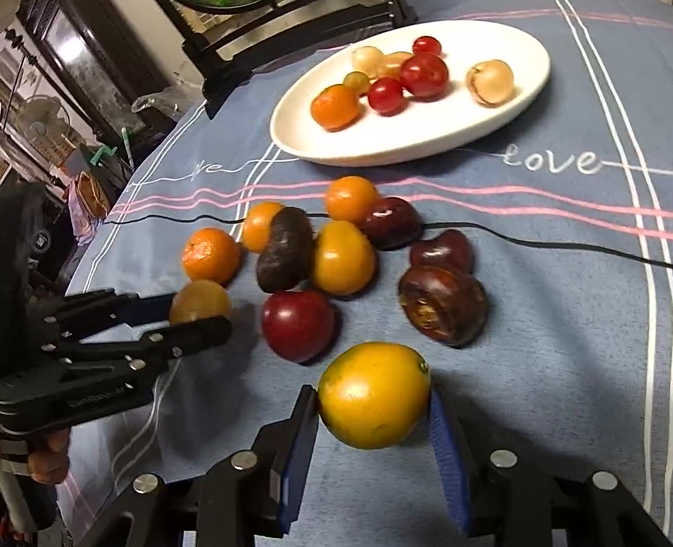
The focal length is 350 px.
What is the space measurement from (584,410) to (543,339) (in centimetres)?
3.8

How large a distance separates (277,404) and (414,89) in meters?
0.257

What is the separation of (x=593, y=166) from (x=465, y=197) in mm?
88

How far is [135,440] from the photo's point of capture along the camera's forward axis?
0.221 metres

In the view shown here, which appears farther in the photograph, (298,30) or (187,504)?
(298,30)

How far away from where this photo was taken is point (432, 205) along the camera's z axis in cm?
20.5

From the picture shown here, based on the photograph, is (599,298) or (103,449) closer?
(599,298)

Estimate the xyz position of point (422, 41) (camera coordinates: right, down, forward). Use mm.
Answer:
(80, -243, 293)

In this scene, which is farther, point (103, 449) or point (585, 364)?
point (103, 449)

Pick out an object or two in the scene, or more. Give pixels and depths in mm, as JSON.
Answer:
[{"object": "yellow-orange fruit", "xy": [375, 395], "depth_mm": 103}, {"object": "tan fruit", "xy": [198, 302], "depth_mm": 193}]

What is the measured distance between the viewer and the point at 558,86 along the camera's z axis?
210 millimetres

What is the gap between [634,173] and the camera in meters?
0.145

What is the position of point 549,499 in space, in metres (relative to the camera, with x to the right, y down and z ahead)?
(0.044, 0.047, 0.051)

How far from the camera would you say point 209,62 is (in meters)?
0.512

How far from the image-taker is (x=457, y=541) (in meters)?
0.105

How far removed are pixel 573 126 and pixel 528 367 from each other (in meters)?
0.177

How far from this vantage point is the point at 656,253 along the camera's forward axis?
0.120 metres

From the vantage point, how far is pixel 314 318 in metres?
0.175
